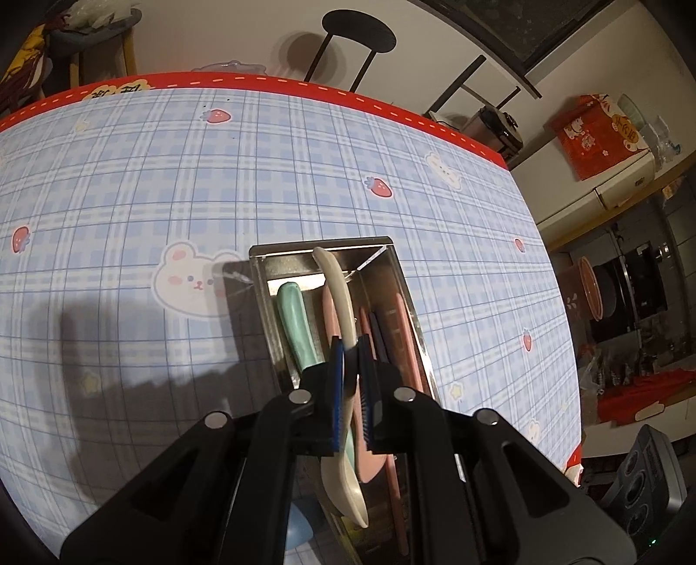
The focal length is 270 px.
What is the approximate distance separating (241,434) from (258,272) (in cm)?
8.9

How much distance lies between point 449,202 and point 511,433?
302mm

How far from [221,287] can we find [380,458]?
0.154 meters

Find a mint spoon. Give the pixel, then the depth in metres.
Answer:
[296, 317], 0.164 metres

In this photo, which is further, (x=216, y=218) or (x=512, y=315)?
(x=512, y=315)

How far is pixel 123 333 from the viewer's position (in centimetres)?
12.2

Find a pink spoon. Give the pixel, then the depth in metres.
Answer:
(372, 461), 0.138 metres

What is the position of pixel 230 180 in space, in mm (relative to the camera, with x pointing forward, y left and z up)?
(192, 95, 80)

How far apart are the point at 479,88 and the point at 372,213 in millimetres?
1356

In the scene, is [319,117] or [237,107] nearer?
[237,107]

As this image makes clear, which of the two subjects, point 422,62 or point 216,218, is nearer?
point 216,218

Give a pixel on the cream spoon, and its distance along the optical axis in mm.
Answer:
[337,300], 127 mm

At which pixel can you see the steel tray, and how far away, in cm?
(394,261), 18.0 cm

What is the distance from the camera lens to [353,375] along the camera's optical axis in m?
0.114

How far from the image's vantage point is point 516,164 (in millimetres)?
1539

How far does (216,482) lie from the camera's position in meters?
0.044

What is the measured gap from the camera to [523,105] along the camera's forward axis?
3.568 ft

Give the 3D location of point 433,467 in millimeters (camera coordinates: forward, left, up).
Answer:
(50, -20, -45)

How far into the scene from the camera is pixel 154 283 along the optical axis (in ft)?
0.467

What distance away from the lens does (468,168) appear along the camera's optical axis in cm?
37.7

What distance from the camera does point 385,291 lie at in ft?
0.620

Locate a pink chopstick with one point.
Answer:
(403, 322)
